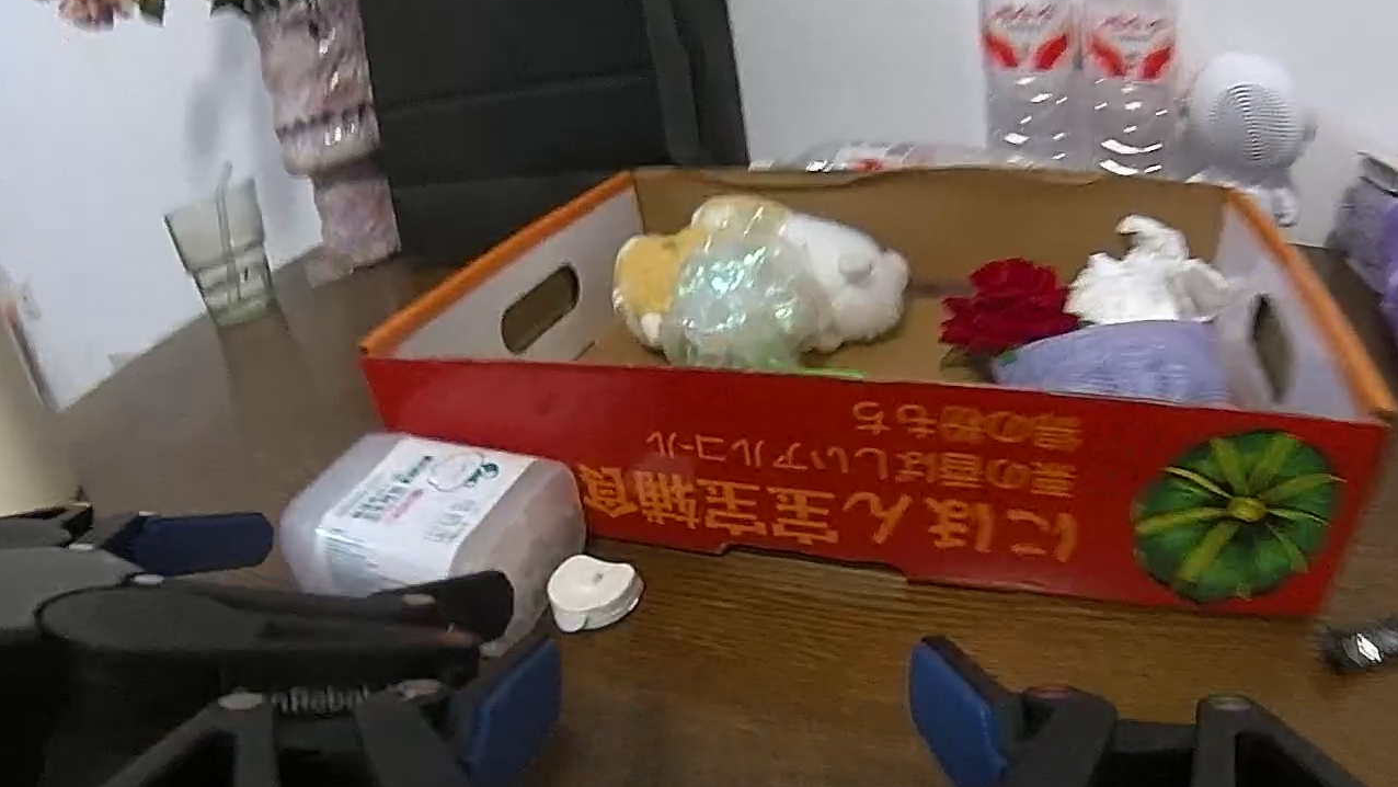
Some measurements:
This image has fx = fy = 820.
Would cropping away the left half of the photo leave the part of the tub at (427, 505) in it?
no
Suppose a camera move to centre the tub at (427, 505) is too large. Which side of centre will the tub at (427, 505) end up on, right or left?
right
